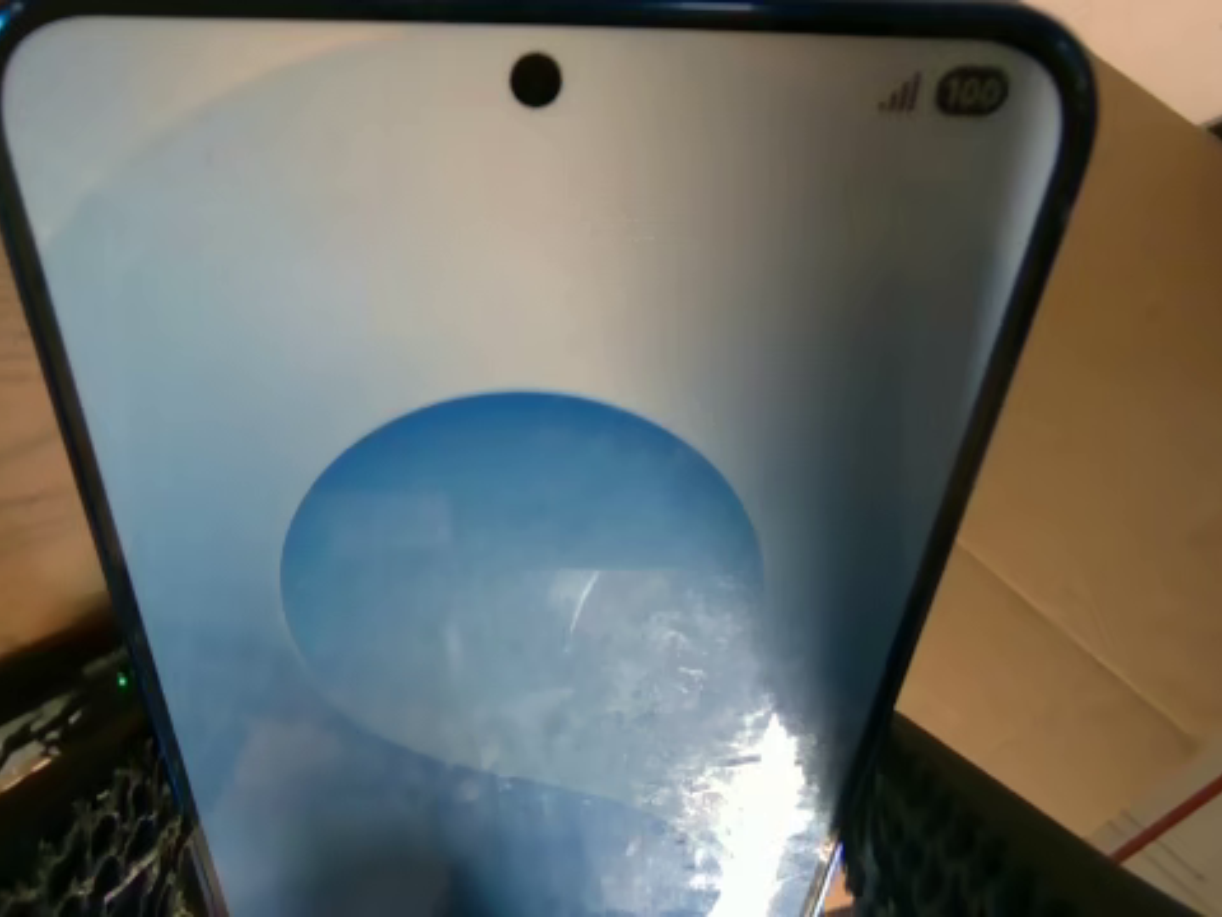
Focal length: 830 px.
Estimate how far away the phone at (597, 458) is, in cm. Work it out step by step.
True span: about 7.6 cm
Edge pixels: (75, 458), (981, 458)
Apparent span = 981 - 75 = 906 px
Distance from the camera = focal length * true span / apparent span = 830 * 7.6 / 906 = 7.0 cm
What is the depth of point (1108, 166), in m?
0.744
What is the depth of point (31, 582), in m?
0.399
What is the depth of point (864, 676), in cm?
7.9
